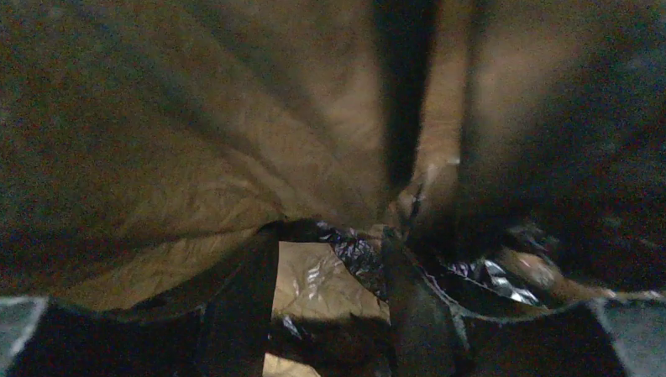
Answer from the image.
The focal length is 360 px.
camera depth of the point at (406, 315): 105 mm
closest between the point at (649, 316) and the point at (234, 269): the point at (649, 316)
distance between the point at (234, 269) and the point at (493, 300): 64 mm
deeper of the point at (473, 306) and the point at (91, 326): the point at (473, 306)
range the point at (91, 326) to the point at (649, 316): 57 mm
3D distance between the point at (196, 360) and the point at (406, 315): 62 mm
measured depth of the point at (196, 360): 62 mm
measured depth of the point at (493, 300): 77 mm
